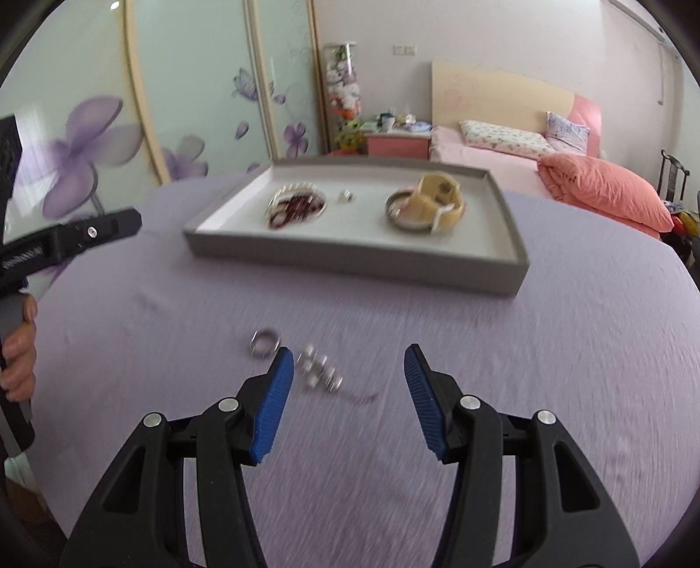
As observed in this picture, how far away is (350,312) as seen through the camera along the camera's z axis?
0.644 feet

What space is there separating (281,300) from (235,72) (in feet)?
4.57

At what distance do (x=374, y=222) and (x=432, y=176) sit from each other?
0.09m

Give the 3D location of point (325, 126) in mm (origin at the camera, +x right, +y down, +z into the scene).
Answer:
(-201, -1333, 2002)

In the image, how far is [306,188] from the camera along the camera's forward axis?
1.126ft

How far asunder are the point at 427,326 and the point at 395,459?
0.307ft

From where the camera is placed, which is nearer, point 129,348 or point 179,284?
point 129,348

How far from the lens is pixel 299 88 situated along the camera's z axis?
1.51m

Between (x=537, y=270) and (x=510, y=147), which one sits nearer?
(x=537, y=270)

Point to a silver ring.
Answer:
[264, 343]

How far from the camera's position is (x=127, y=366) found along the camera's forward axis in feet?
0.54

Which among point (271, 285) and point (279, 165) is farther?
point (279, 165)

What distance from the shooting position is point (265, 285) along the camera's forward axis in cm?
22.4

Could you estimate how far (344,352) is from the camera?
0.17m

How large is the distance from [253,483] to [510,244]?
26.7 cm

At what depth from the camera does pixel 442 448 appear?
62 millimetres

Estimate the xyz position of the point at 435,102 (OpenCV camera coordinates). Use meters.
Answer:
(0.649, -1.365, 1.618)

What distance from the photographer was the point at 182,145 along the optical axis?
819 millimetres
